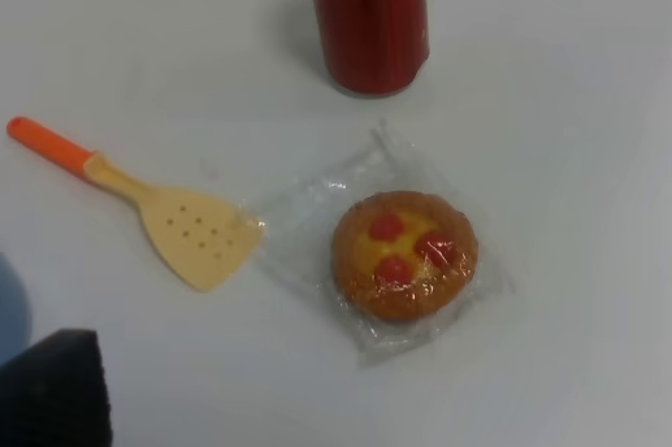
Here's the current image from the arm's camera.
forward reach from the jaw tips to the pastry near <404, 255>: 10in
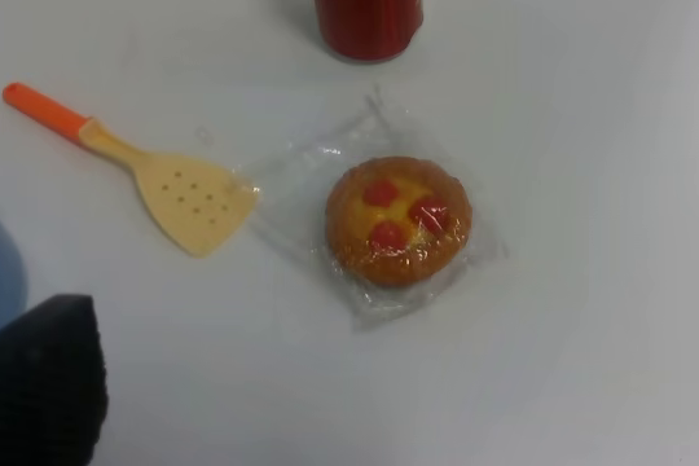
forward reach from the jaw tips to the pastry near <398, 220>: 10in
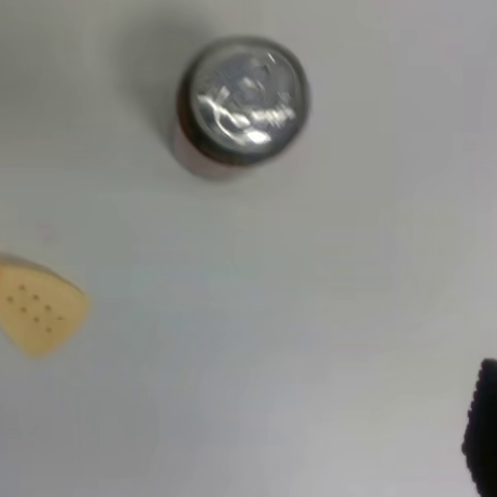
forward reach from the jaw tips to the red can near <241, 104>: 7in
